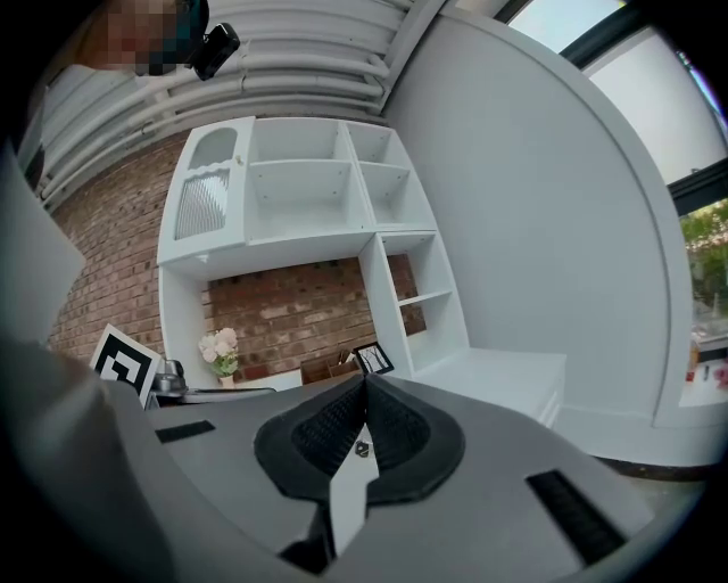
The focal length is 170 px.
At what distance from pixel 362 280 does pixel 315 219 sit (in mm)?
372

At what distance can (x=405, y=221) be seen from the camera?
2.667 ft

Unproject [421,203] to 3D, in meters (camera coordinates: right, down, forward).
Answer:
(0.245, -0.389, 0.696)

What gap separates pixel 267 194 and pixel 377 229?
50.7 cm

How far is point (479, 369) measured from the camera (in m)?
0.44

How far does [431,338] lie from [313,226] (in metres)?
0.77

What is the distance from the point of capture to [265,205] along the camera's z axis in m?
0.67

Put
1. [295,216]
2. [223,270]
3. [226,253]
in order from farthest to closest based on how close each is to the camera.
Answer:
1. [295,216]
2. [223,270]
3. [226,253]

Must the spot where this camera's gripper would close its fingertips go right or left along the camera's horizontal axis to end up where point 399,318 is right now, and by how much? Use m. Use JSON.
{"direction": "right", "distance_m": 0.115}

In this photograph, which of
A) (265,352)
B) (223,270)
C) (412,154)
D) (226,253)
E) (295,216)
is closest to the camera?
(226,253)

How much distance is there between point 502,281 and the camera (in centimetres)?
68.2

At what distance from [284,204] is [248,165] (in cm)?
26.3

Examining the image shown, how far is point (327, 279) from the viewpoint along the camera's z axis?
2.608 feet

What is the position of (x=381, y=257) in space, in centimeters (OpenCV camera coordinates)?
(5.2, -11.0, 56.6)

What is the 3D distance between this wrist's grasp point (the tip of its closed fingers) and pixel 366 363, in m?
0.59

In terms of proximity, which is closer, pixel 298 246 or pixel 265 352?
pixel 298 246

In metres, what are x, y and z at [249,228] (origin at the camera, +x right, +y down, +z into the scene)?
(-0.371, -0.199, 0.469)

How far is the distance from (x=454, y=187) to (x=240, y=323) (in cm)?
124.9

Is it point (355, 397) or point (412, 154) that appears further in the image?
point (412, 154)

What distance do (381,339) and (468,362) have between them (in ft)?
1.12

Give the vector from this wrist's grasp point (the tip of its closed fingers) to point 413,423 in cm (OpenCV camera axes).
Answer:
(2.7, 0.2, -4.7)

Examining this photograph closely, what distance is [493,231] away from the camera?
67.7 centimetres

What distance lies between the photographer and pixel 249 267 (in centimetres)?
57.2

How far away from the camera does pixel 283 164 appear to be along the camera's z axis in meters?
0.51

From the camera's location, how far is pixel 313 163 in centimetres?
54.8

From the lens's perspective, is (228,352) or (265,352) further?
(265,352)

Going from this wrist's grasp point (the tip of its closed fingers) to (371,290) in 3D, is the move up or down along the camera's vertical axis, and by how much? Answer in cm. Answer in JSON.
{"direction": "up", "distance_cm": 5.2}
